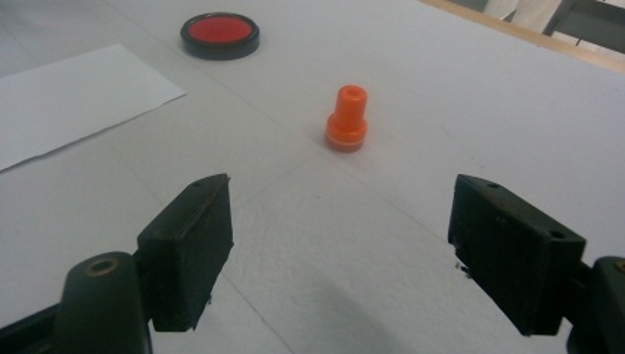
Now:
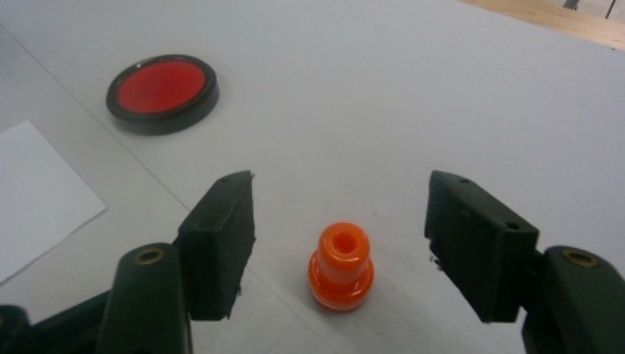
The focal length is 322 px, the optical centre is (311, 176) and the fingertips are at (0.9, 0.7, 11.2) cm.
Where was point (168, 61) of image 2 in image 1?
[229, 17]
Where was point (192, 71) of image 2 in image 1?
[243, 25]
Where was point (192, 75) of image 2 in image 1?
[245, 27]
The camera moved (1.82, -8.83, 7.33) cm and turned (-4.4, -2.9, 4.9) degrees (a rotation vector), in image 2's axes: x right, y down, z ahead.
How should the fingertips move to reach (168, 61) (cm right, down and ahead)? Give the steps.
Match in image 1: (229, 17)
Lens distortion: small
Without the rotation = (229, 17) rotated by (4.4, 2.9, -4.9) degrees = (228, -5)
Shift in y = -5 − 61 = -66 px
Pixels from centre = -5 − 176 = -181 px
Depth = (focal length × move down − pixels from centre × move ahead) ÷ shift = (322 × (-8.83) − (-181) × 7.33) ÷ (-66) = (-2843.26 − (-1326.73)) ÷ (-66) = -1516.53 ÷ (-66) = 23.0 cm
Right of the camera ≈ -10.3 cm
Down from the camera ≈ -8.3 cm
From the fingertips = (right, down, depth) − fingertips = (-10.3, -8.3, 23.0) − (0.9, 0.7, 11.2) = (-11.2, -9.0, 11.8) cm
Between the fingers? no
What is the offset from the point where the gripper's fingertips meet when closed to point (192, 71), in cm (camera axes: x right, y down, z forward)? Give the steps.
Match in image 1: (243, 25)
Lens distortion: small
Without the rotation = (243, 25) rotated by (4.4, 2.9, -4.9) degrees = (243, 1)
Shift in y = 1 − 71 = -70 px
Pixels from centre = 1 − 176 = -175 px
Depth = (focal length × move down − pixels from centre × move ahead) ÷ shift = (322 × (-8.83) − (-175) × 7.33) ÷ (-70) = (-2843.26 − (-1282.75)) ÷ (-70) = -1560.51 ÷ (-70) = 22.3 cm
Right of the camera = (x − centre x) × depth ÷ focal length = (192 − 311) × 22.3 ÷ 322 = -8.2 cm
Down from the camera = (y − centre y) × depth ÷ focal length = (71 − 176) × 22.3 ÷ 322 = -7.3 cm
From the fingertips = (right, down, depth) − fingertips = (-8.2, -7.3, 22.3) − (0.9, 0.7, 11.2) = (-9.1, -8.0, 11.1) cm
Between the fingers? no
